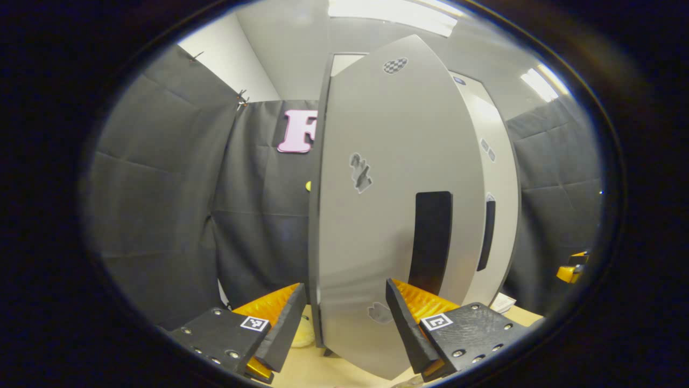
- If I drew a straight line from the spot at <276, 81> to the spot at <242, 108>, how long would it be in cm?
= 180.7
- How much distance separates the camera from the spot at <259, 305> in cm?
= 8.5
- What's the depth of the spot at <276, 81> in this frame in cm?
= 198.7
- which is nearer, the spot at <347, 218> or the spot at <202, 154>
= spot at <347, 218>
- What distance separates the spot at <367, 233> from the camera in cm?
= 22.4
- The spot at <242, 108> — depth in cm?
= 89.2
